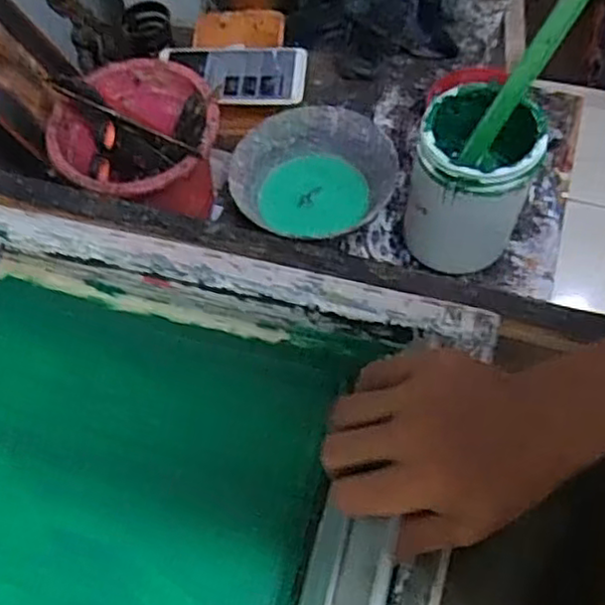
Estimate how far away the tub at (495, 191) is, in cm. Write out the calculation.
Endpoints: (500, 86), (436, 272)
True size ≈ 17.4 cm
Apparent size = √((500 − 436)² + (272 − 86)²) = 197 px
Focal length ≈ 670 px
Distance from the camera = focal length × true size ÷ apparent size = 670 × 17.4 ÷ 197 = 59.2 cm
